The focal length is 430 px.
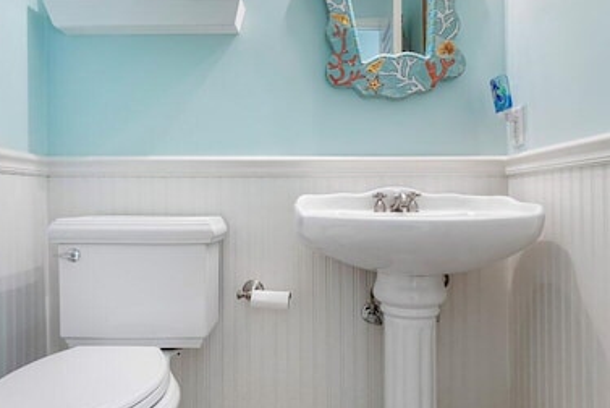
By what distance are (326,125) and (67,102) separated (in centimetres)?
85

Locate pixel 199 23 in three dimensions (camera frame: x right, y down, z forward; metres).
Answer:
(-0.32, -0.55, 1.35)

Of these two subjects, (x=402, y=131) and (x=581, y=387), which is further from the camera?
(x=402, y=131)

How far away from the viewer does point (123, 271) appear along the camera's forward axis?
118 centimetres

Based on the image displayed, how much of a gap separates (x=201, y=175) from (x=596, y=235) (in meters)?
1.08

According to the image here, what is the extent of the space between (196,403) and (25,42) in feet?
4.08

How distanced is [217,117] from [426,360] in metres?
0.97

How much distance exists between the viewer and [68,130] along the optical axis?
1443mm

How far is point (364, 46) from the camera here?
1406 mm

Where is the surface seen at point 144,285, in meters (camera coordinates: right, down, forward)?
(-0.43, 0.22, 1.18)

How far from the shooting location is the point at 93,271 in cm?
118

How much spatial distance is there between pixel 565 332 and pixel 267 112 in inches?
41.4

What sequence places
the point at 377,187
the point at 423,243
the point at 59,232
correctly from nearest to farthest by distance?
1. the point at 423,243
2. the point at 59,232
3. the point at 377,187

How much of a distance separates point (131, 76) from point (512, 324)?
57.5 inches

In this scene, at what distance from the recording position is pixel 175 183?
140 centimetres

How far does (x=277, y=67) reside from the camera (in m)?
1.43

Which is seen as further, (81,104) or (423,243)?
(81,104)

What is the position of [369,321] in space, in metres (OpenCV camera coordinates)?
(0.20, 0.37, 1.34)

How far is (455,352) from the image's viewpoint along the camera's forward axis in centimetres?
138

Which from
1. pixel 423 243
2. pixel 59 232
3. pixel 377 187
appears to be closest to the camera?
pixel 423 243

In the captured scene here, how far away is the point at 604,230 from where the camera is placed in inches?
36.2

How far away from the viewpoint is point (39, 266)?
55.0 inches

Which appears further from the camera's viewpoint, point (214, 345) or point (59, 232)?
point (214, 345)
